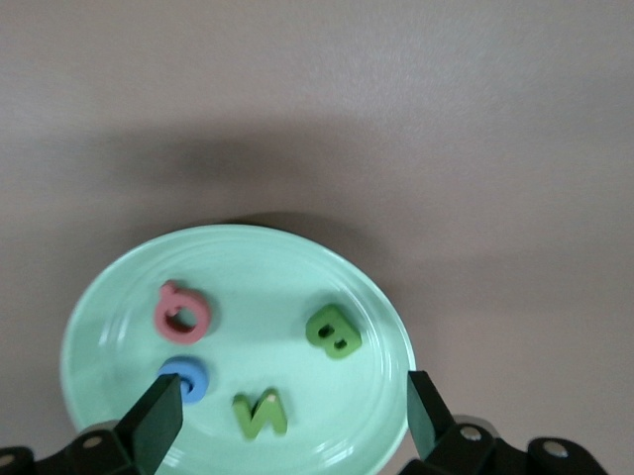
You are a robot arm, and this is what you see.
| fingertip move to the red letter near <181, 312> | left: 2.7 in, up: 0.4 in, forward: 2.5 in |
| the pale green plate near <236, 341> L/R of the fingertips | left |
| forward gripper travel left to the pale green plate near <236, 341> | 2.7 in |
